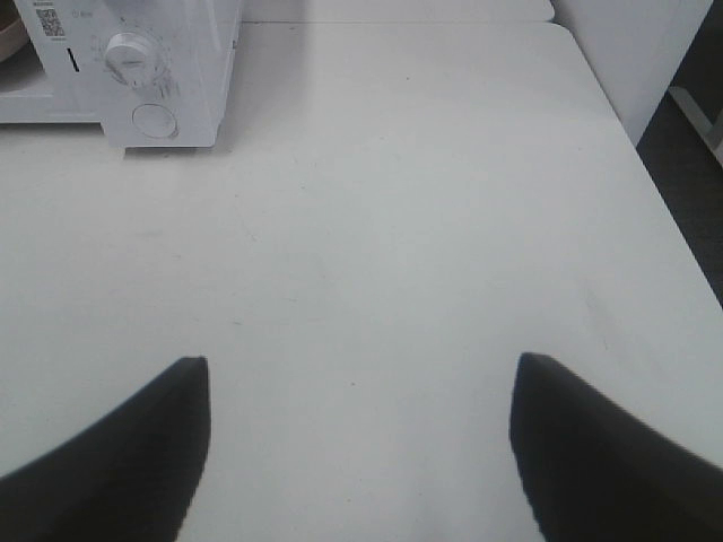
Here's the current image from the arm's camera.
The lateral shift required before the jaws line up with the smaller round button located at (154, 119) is 16.7 centimeters left.
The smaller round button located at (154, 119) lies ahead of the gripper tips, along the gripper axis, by 39.1 centimeters.
